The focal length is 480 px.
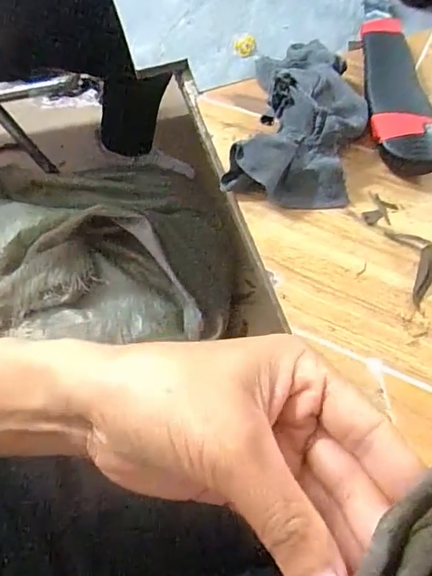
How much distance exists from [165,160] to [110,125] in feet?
0.478

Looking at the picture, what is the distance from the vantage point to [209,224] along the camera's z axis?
947 mm

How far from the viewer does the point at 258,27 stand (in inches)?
15.33

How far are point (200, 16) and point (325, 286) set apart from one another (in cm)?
27.0

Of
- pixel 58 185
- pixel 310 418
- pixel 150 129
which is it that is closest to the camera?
pixel 310 418

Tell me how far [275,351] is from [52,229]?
77.8 cm

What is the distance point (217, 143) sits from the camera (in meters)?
0.334

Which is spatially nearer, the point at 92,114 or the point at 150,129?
the point at 150,129

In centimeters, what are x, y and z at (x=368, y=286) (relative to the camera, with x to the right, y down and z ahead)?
(8.8, -0.1, 27.3)

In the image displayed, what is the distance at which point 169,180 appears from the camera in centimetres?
96.2

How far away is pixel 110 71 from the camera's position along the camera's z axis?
925 millimetres

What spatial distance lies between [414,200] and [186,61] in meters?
0.212

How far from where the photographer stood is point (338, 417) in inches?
6.54

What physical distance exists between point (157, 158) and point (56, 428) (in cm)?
95.6

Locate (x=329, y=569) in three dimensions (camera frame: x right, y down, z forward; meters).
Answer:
(0.033, 0.082, 0.140)

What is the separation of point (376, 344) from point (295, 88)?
6.52 inches

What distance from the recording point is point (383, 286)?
10.72 inches

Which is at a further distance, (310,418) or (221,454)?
(310,418)

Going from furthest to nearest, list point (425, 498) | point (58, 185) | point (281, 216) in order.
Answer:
point (58, 185)
point (281, 216)
point (425, 498)

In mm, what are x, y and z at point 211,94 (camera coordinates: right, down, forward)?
(-4, -145, 352)

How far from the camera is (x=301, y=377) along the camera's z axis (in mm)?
170

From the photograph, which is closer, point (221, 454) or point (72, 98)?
point (221, 454)

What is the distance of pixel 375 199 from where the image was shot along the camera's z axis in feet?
0.982
